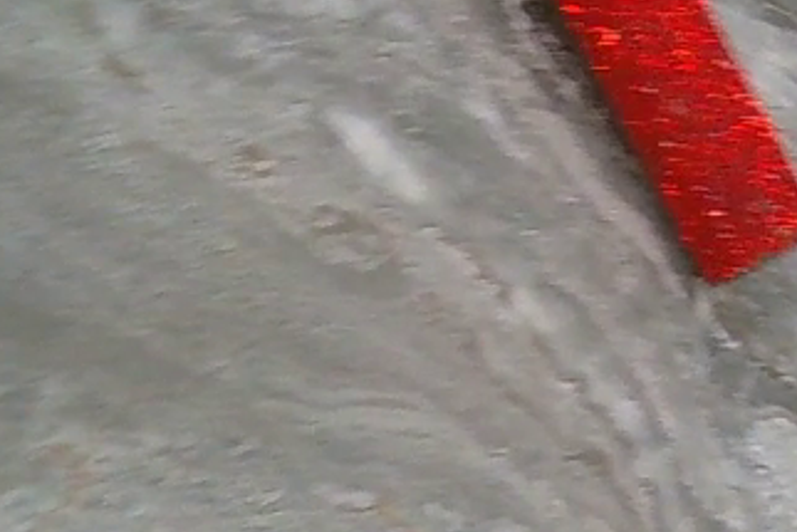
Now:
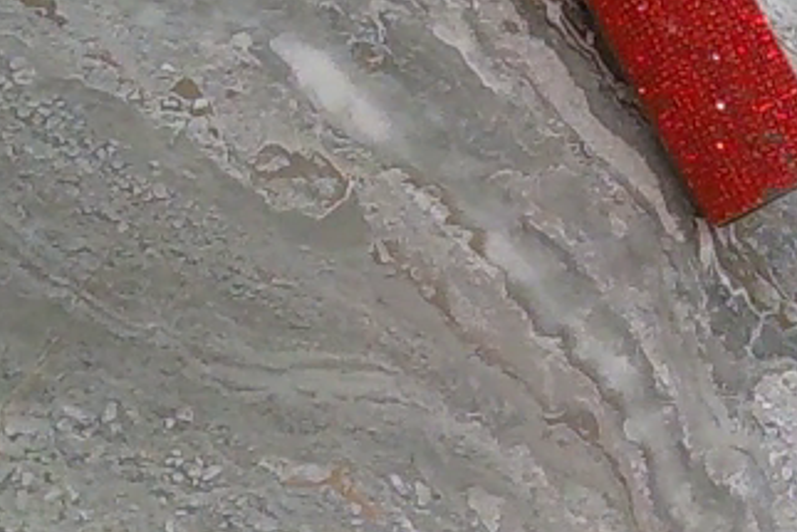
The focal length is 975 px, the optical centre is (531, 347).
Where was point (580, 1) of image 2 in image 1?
[592, 80]
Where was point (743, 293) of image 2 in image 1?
[737, 346]
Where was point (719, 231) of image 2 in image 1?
[714, 289]
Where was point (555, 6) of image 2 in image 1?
[571, 84]
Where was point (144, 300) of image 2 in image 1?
[215, 341]
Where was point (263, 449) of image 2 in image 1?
[318, 477]
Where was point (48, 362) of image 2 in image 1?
[131, 394]
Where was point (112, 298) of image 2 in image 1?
[187, 338]
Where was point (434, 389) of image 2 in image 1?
[466, 427]
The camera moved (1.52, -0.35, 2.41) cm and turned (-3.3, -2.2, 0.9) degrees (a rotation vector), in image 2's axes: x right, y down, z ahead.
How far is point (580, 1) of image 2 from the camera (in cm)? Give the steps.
Match in image 1: (592, 80)
Lens distortion: small
Corrected for the turn = (592, 80) rotated by (3.3, 2.2, -0.9) degrees = (626, 16)
Parallax in x = 626 - 580 = 46 px
Pixels from centre = 626 - 531 = 95 px
Depth = (focal length × move right - pixels from centre × move ahead) / parallax = (975 × 1.52 - 95 × 2.41) / 46 = (1482 - 228.95) / 46 = 1253.05 / 46 = 27.2 cm
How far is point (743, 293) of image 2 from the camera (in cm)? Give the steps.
Match in image 1: (737, 346)
Lens distortion: small
Corrected for the turn = (737, 346) rotated by (3.3, 2.2, -0.9) degrees = (776, 286)
Parallax in x = 776 - 743 = 33 px
Pixels from centre = 776 - 531 = 245 px
Depth = (focal length × move right - pixels from centre × move ahead) / parallax = (975 × 1.52 - 245 × 2.41) / 33 = (1482 - 590.45) / 33 = 891.55 / 33 = 27.0 cm
